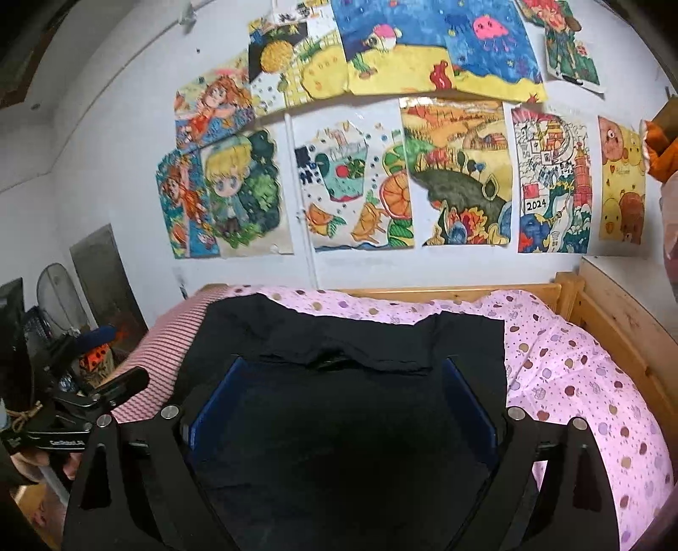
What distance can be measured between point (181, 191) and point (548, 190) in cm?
106.0

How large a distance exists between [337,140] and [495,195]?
15.66 inches

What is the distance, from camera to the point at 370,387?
0.305m

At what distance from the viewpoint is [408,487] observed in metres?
0.196

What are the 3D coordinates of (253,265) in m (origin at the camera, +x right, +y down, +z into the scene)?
(-0.265, -0.059, 0.746)

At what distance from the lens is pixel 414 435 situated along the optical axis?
0.249 metres

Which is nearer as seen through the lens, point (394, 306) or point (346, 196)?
point (394, 306)

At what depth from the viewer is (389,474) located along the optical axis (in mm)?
211

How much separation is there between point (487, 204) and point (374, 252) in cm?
31.0

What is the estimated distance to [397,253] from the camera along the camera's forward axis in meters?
0.637

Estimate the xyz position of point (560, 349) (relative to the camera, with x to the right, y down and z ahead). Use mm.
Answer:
(354, 103, 302)

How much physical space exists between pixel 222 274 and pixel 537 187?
944 millimetres

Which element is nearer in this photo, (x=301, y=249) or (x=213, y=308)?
(x=213, y=308)

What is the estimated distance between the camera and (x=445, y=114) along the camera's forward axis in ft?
1.520

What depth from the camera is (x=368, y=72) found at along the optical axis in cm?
44.6

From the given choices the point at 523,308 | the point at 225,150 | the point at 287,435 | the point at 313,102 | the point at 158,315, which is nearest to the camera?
the point at 287,435

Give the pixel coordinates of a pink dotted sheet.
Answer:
(572, 382)

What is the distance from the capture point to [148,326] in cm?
108.3

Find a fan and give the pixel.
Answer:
(55, 296)
